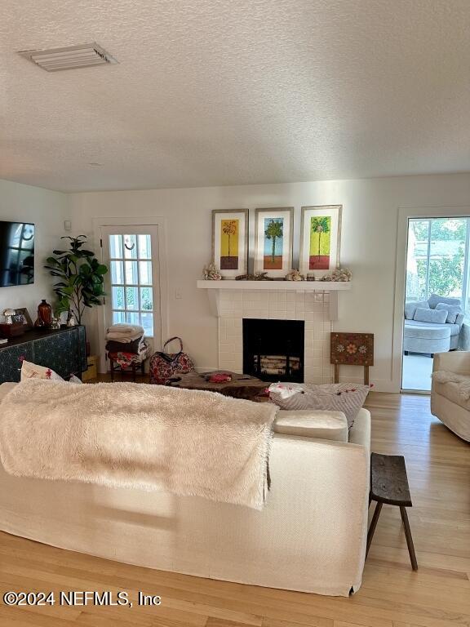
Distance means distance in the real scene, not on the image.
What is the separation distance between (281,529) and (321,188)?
12.5ft

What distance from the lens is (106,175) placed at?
4.46 m

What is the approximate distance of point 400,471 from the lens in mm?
2281

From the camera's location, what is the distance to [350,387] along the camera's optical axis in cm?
242

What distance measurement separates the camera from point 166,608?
6.19 ft

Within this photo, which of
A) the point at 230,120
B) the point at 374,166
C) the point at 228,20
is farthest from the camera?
the point at 374,166

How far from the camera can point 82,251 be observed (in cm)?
542

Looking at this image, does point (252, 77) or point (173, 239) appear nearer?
point (252, 77)

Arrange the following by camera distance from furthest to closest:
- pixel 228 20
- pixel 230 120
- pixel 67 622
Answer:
pixel 230 120 → pixel 67 622 → pixel 228 20

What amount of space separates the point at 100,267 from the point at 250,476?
163 inches

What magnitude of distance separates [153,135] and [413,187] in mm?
2945

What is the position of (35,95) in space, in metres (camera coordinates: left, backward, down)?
(1.02, -2.26, -1.12)

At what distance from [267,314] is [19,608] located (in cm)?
374

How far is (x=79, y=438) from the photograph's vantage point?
6.67 feet

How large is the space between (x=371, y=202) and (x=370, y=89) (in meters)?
2.71

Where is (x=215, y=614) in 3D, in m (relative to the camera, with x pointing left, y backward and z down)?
(0.08, -1.84, 1.26)

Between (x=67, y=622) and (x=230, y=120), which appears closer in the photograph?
(x=67, y=622)

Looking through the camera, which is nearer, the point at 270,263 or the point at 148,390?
the point at 148,390

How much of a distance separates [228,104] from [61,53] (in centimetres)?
89

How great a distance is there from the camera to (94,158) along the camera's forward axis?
145 inches

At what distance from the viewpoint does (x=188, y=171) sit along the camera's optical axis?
4273 mm

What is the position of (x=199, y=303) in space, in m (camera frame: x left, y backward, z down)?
(0.44, -5.41, -0.13)

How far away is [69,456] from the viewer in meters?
2.06
